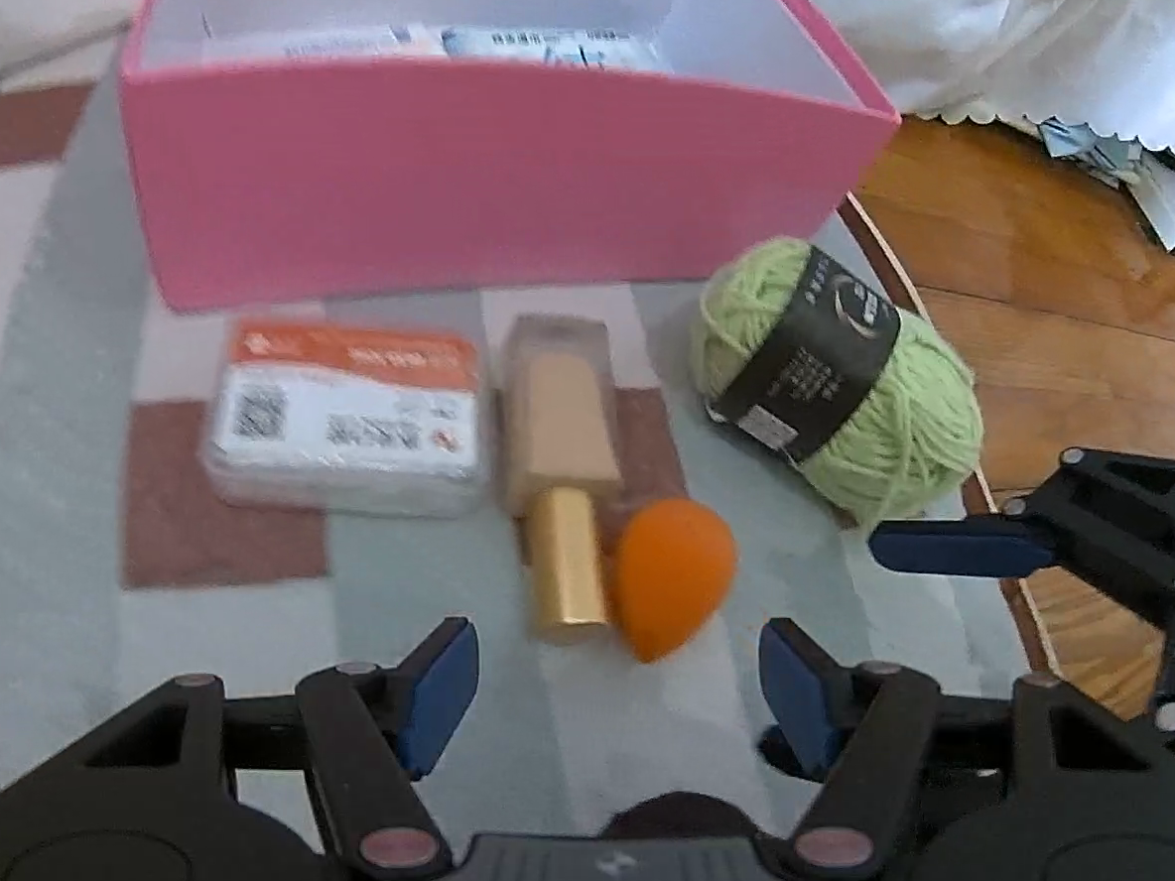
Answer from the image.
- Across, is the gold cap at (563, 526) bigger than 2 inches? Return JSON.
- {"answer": false}
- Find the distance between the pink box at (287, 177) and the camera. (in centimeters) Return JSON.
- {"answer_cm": 19.7}
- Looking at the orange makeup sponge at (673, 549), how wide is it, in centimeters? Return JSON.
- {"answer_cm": 4.6}
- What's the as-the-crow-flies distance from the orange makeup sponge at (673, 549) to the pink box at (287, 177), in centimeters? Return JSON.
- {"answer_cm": 16.4}
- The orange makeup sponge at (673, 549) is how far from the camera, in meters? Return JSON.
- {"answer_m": 0.221}
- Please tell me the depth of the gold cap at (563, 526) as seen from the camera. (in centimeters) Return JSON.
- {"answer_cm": 22.1}
